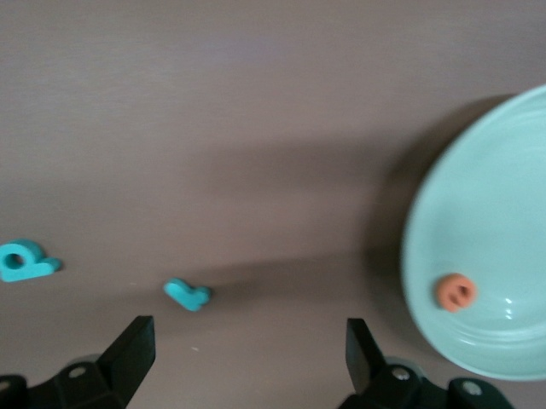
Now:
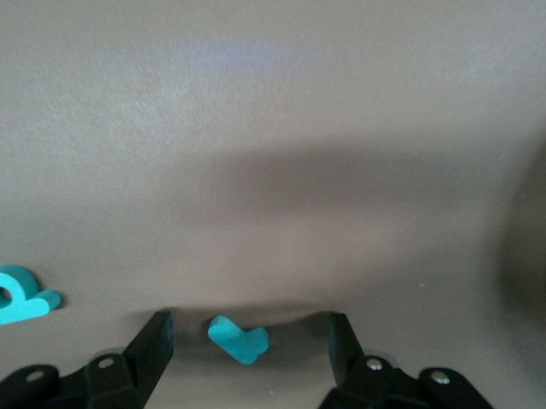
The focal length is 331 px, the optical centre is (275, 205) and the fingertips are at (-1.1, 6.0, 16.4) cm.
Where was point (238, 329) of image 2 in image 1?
[188, 288]
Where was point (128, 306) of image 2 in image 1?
[112, 269]
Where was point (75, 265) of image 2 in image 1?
[74, 238]
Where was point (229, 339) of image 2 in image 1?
[180, 294]
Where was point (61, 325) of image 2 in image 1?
[60, 283]
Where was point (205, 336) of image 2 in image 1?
[162, 292]
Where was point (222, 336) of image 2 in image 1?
[175, 292]
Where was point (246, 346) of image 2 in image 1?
[193, 299]
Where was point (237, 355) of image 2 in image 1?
[186, 304]
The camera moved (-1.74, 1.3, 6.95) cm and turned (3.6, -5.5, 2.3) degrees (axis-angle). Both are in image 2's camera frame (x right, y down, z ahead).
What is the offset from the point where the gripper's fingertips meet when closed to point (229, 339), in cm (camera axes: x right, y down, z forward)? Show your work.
In image 1: (180, 294)
Lens distortion: small, but the parallax is too slight for a reliable depth
Depth by eye ≈ 14.6 cm
Right of the camera = (x − centre x) × depth ÷ focal length = (229 − 275) × 14.6 ÷ 331 = -2.0 cm
Down from the camera = (y − centre y) × depth ÷ focal length = (339 − 205) × 14.6 ÷ 331 = 5.9 cm
From the fingertips = (right, down, depth) − fingertips = (-2.0, 5.9, 14.6) − (-1.1, 6.0, 16.4) = (-0.9, -0.1, -1.8) cm
Between the fingers? yes
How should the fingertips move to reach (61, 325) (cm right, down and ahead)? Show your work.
In image 1: (60, 283)
Lens distortion: small
Corrected for the turn = (60, 283) rotated by (-3.6, 5.5, -2.3) degrees = (103, 308)
Disparity in x = 103 − 61 = 42 px
Pixels from centre = 103 − 275 = -172 px
Depth = (focal length × move right − pixels from centre × move ahead) ÷ disparity = (331 × (-1.74) − (-172) × 6.95) ÷ 42 = (-575.94 − (-1195.4)) ÷ 42 = 619.46 ÷ 42 = 14.7 cm
Right of the camera = (x − centre x) × depth ÷ focal length = (61 − 275) × 14.7 ÷ 331 = -9.5 cm
Down from the camera = (y − centre y) × depth ÷ focal length = (325 − 205) × 14.7 ÷ 331 = 5.3 cm
From the fingertips = (right, down, depth) − fingertips = (-9.5, 5.3, 14.7) − (-1.1, 6.0, 16.4) = (-8.4, -0.7, -1.7) cm
Between the fingers? no
